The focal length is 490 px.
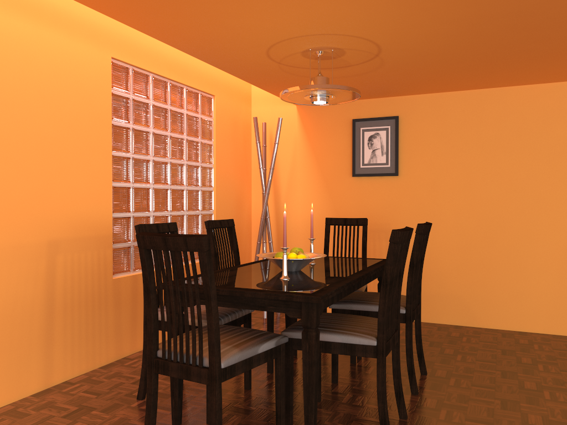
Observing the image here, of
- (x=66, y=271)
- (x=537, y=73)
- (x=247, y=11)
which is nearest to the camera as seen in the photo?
(x=247, y=11)

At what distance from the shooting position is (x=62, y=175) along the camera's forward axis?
2.45m

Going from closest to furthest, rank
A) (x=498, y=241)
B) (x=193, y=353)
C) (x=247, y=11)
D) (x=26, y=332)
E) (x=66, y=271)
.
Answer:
(x=193, y=353), (x=247, y=11), (x=26, y=332), (x=66, y=271), (x=498, y=241)

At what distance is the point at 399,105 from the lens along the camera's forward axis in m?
3.75

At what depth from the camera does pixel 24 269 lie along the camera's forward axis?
2256 mm

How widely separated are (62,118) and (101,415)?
4.65 feet

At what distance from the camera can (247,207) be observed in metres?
4.22

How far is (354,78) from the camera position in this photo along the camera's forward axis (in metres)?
3.21

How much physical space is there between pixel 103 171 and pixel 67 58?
0.61m

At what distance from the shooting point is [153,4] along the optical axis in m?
2.02

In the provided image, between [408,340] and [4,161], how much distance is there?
79.0 inches

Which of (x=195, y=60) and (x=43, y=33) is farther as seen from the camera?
(x=195, y=60)

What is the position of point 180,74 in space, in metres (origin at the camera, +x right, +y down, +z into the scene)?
(-0.70, -0.94, 3.33)

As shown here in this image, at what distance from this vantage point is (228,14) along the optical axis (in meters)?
2.13

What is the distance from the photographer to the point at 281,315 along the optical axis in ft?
12.9

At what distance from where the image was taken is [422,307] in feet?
12.2

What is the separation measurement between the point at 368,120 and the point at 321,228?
0.94 meters

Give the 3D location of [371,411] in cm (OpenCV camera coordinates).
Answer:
(38, 86, 211)

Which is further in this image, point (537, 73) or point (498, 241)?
point (498, 241)

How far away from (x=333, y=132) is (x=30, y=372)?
106 inches

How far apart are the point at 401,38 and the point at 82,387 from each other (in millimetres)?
2320

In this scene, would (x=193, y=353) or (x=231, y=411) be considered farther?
(x=231, y=411)

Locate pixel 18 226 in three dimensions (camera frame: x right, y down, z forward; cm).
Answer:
(-120, 6, 223)
